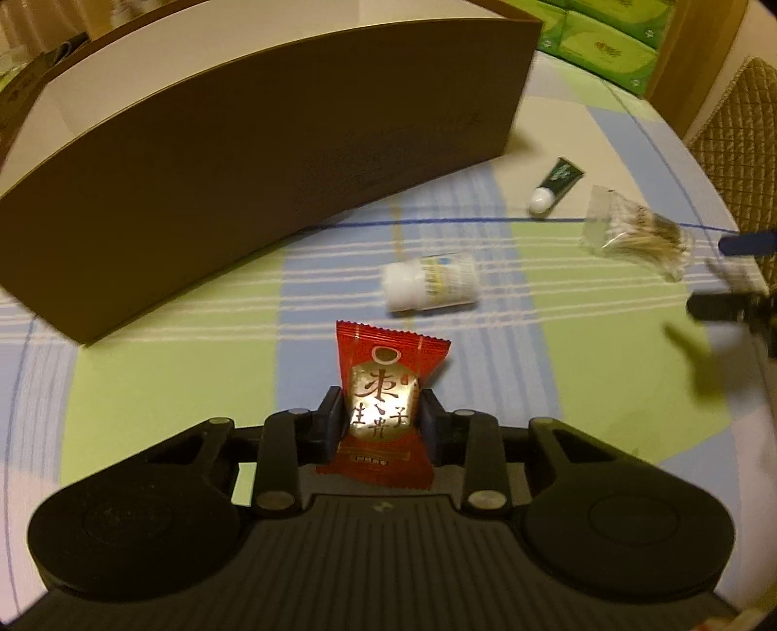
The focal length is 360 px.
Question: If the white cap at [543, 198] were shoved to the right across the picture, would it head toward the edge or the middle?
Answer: the edge

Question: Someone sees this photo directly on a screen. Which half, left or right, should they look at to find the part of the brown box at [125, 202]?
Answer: left

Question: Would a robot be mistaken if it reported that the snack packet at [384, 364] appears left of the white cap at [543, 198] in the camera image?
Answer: no

